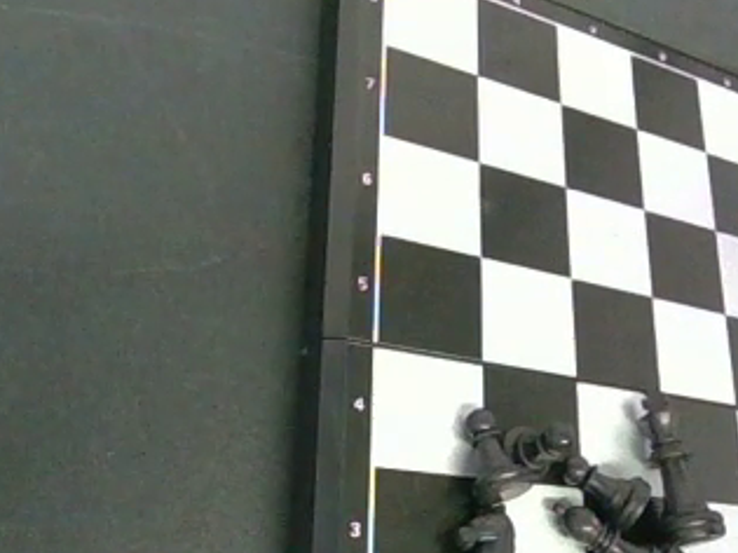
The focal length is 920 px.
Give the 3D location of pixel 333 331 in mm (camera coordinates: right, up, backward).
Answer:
(-9, -14, -238)

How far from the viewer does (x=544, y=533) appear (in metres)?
0.239

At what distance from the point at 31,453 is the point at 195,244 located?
0.067m

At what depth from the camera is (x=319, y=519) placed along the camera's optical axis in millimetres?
218

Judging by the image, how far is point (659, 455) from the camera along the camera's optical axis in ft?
0.826

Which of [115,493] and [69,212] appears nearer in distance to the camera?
[115,493]

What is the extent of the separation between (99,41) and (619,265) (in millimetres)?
165

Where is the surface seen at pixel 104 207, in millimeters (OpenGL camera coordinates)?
(-66, 17, -241)

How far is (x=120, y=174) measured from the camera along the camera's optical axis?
0.247 m

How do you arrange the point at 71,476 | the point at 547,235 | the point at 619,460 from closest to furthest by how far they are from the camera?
the point at 71,476, the point at 619,460, the point at 547,235

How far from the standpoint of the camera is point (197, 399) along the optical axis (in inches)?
9.11

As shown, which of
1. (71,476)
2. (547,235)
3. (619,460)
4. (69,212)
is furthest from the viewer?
(547,235)

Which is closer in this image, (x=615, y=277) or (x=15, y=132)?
(x=15, y=132)

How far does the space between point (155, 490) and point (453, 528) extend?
2.89 inches

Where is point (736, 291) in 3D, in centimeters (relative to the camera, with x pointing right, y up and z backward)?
(12.6, -0.5, -30.4)

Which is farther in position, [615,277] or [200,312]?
[615,277]

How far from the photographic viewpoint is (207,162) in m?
0.258

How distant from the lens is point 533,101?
0.297 m

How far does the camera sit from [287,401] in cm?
24.0

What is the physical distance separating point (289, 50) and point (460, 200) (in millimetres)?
69

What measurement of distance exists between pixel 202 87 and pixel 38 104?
4.4cm

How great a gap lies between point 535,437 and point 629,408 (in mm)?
39

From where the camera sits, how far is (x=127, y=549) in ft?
0.694
